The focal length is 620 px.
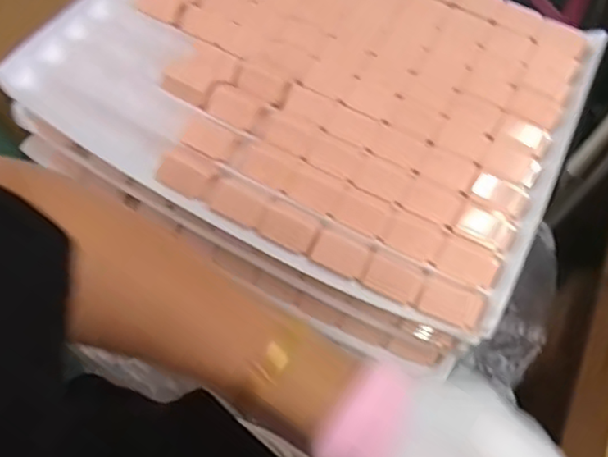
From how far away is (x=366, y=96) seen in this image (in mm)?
468

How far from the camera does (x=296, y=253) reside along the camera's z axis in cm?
41.7

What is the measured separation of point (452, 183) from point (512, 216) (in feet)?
0.150

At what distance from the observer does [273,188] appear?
16.92 inches

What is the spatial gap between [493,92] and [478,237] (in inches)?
4.88

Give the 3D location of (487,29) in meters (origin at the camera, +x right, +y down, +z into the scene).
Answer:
(0.151, -0.164, 0.503)

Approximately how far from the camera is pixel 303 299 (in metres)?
0.480

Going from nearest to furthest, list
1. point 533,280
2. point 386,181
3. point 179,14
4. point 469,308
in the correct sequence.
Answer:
point 469,308 → point 386,181 → point 179,14 → point 533,280

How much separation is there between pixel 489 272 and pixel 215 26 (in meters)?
0.283

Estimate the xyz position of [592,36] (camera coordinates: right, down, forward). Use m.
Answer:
(0.241, -0.160, 0.511)

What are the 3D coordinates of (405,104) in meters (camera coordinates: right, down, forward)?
(0.077, -0.094, 0.466)

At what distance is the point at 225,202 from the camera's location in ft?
1.384

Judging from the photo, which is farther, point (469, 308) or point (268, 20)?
point (268, 20)

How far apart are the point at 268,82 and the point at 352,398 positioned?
0.858 ft

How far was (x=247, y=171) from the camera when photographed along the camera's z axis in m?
0.432

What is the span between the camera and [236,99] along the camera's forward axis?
45.1cm

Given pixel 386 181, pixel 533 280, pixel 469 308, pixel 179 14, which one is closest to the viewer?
pixel 469 308

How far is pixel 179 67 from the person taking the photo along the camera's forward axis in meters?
0.460

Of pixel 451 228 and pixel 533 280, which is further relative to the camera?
pixel 533 280

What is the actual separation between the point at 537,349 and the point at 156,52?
1.506 ft

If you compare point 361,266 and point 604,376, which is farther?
point 604,376

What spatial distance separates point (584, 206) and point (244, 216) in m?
0.543

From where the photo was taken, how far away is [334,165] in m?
0.439
